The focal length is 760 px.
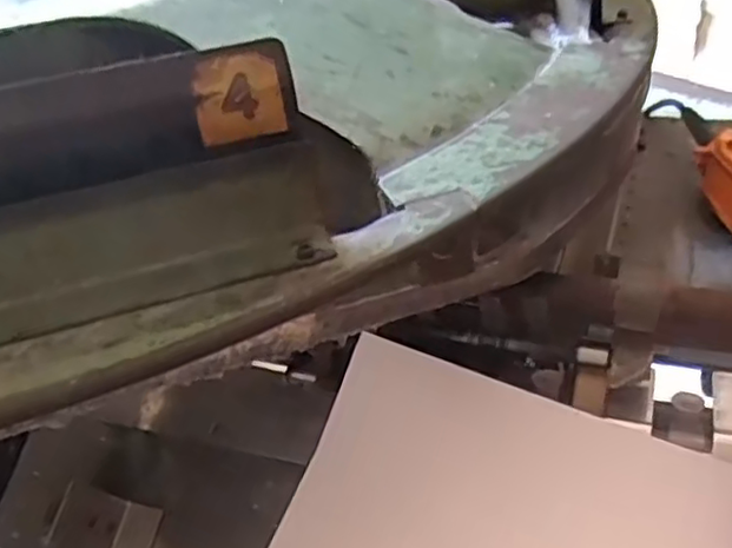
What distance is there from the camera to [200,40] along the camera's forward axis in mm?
500

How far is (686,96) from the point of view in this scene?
120.0 centimetres

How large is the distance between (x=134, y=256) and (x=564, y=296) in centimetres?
24.7

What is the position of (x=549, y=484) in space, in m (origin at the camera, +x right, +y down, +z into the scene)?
(0.111, 0.127, 0.452)

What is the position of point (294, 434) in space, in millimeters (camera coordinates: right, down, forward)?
(-48, 108, 514)

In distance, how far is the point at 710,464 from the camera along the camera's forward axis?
425 millimetres

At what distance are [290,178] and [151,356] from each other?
0.11 meters

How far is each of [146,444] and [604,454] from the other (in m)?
0.31

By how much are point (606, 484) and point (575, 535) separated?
0.115ft

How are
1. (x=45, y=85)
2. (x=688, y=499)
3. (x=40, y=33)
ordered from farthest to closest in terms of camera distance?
(x=40, y=33) > (x=688, y=499) > (x=45, y=85)

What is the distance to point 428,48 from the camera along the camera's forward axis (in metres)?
0.52

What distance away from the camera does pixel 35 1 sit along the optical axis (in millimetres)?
559

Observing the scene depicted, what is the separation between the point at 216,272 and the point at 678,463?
0.933 feet

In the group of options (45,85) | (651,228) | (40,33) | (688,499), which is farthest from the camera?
(651,228)

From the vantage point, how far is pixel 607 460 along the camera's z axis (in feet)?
1.46

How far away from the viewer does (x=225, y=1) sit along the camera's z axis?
1.744ft

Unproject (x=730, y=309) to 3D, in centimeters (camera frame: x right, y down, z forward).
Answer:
(20.7, 2.0, 42.2)

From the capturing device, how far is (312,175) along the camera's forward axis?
14.41 inches

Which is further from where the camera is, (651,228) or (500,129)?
(651,228)

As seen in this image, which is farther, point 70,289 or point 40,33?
point 40,33

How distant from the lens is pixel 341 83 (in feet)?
1.58

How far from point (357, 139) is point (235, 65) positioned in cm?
11.7

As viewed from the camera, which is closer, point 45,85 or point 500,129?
point 45,85
